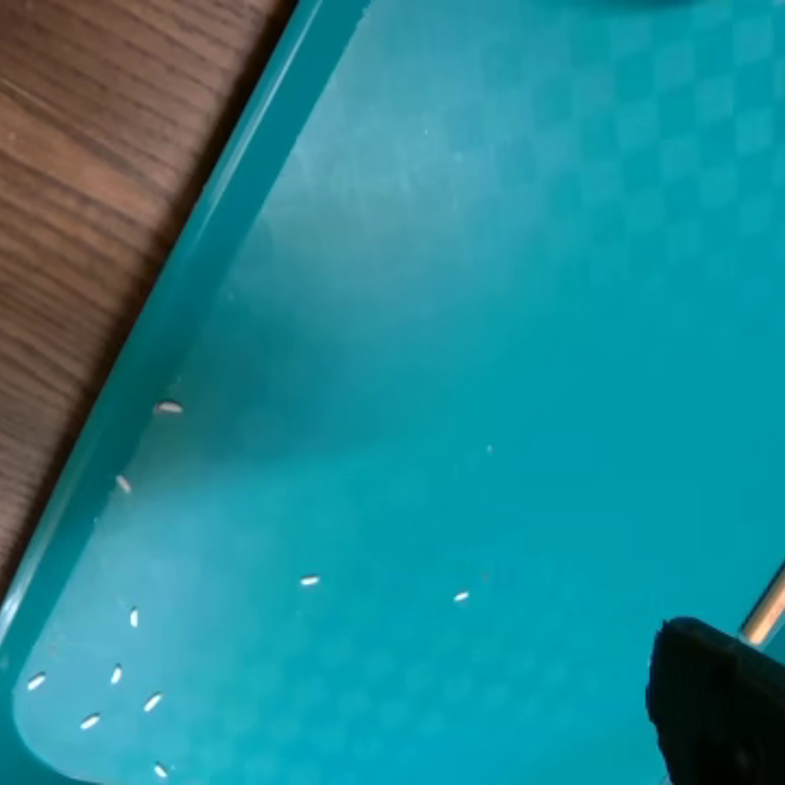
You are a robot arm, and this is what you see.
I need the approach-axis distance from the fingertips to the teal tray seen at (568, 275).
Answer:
Approx. 13.4 cm
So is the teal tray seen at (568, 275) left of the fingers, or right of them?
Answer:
Right
